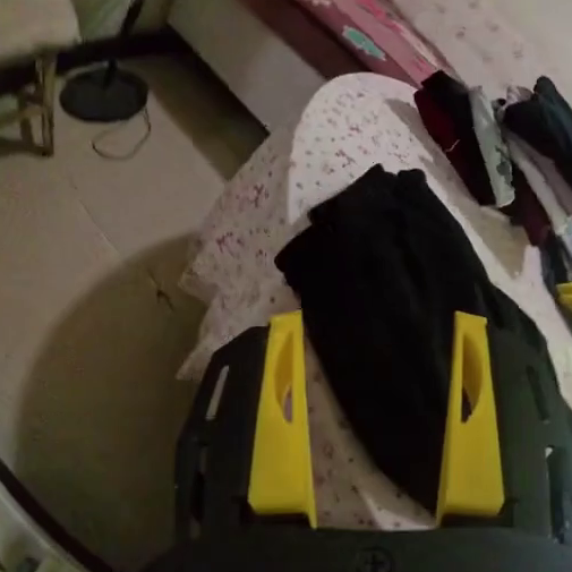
1. Depth-wise, the point at [117, 477] or the point at [365, 136]: which comes first?
point at [365, 136]
2. I want the one farther from the camera, the point at [510, 49] or the point at [280, 69].
point at [510, 49]
3. Compute the depth of the point at [351, 468] in camera coordinates. [mm] A rough figure will do.
201
4. Distance of the point at [196, 122] from the lens (mm)? A rough figure will do.
1493
5. Tell me the distance between the camera and the point at [147, 497]. [mm] A rough figure will do.
762
6. Could you tell me how far apart the point at [117, 477] and the point at [510, 49] really are (mm)? A rough figure will do.
3767
